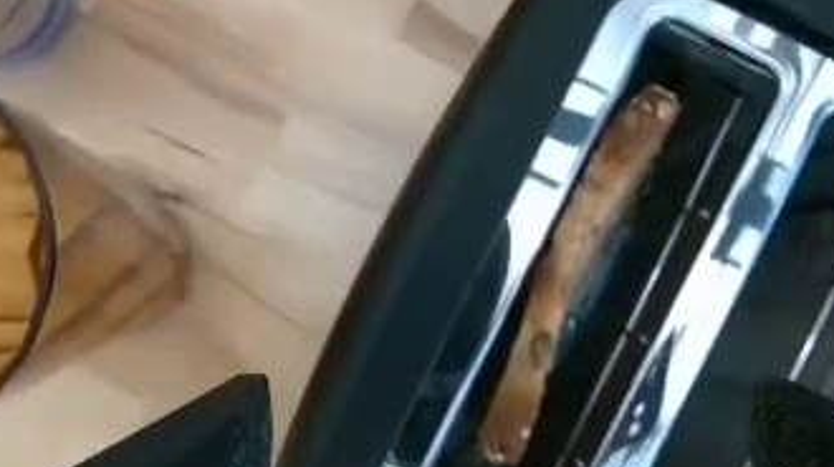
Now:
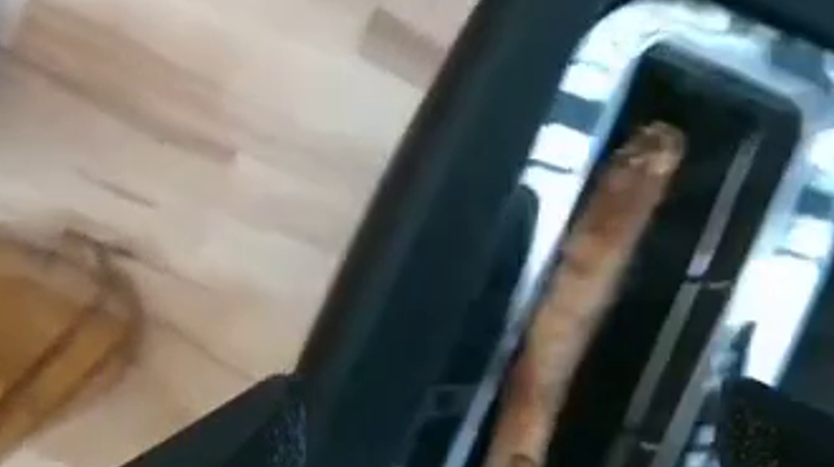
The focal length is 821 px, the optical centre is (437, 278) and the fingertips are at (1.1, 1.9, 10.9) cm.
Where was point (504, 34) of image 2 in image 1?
[534, 22]
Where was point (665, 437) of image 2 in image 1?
[658, 336]
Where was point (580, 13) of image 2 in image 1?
[598, 4]
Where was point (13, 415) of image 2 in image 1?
[83, 329]
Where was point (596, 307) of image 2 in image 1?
[607, 219]
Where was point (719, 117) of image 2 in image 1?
[712, 83]
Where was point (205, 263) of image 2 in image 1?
[253, 213]
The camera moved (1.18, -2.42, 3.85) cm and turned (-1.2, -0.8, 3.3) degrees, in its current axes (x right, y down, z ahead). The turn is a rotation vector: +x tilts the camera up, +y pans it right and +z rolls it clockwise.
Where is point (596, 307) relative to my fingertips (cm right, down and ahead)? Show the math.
Match in image 1: (607, 219)
Lens distortion: small
Without the rotation = (607, 219) rotated by (1.2, 0.8, -3.3) degrees = (615, 191)
Parallax in y = 191 - 307 = -116 px
Pixels from centre = 191 - 278 = -87 px
Depth = (focal length · move down - pixels from centre · move ahead) / parallax = (821 · (-2.42) - (-87) · 3.85) / (-116) = (-1986.82 - (-334.95)) / (-116) = -1651.87 / (-116) = 14.2 cm
Right of the camera = (x - centre x) · depth / focal length = (596 - 437) · 14.2 / 821 = 2.8 cm
Down from the camera = (y - centre y) · depth / focal length = (307 - 278) · 14.2 / 821 = 0.5 cm
Offset = (right, down, depth) - fingertips = (2.8, 0.5, 14.2) - (1.1, 1.9, 10.9) = (1.7, -1.4, 3.3) cm
If I closed now, would that point be between the fingertips? no
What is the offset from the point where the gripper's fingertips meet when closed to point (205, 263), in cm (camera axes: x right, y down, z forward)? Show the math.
Match in image 1: (253, 213)
Lens distortion: small
Without the rotation = (253, 213) rotated by (1.2, 0.8, -3.3) degrees = (261, 206)
Parallax in y = 206 - 263 = -57 px
Pixels from centre = 206 - 278 = -72 px
Depth = (focal length · move down - pixels from centre · move ahead) / parallax = (821 · (-2.42) - (-72) · 3.85) / (-57) = (-1986.82 - (-277.2)) / (-57) = -1709.62 / (-57) = 30.0 cm
Right of the camera = (x - centre x) · depth / focal length = (205 - 437) · 30.0 / 821 = -8.5 cm
Down from the camera = (y - centre y) · depth / focal length = (263 - 278) · 30.0 / 821 = -0.5 cm
Offset = (right, down, depth) - fingertips = (-8.5, -0.5, 30.0) - (1.1, 1.9, 10.9) = (-9.6, -2.4, 19.1) cm
If I closed now, would that point be between the fingertips? no
